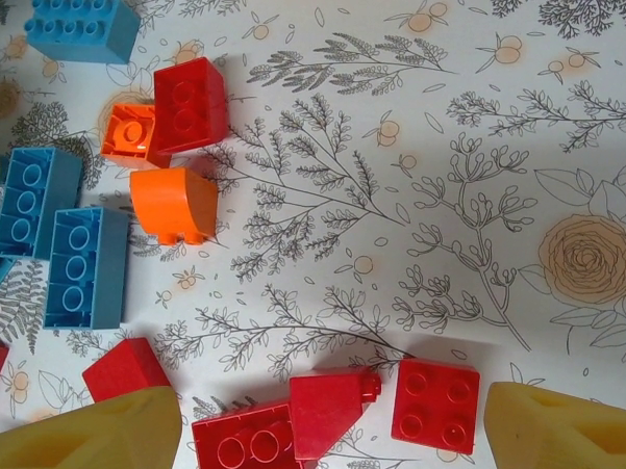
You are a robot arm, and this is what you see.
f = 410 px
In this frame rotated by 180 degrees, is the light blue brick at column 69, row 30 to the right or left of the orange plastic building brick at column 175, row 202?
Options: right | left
right
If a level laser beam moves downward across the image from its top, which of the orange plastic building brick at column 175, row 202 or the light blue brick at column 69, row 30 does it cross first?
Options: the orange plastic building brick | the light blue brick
the light blue brick
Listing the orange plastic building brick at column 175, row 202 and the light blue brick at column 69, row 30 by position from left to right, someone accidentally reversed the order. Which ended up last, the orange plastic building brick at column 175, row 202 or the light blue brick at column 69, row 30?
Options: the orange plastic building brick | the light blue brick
the light blue brick
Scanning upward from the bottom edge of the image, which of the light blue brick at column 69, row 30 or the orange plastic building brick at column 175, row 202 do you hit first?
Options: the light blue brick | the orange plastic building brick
the orange plastic building brick
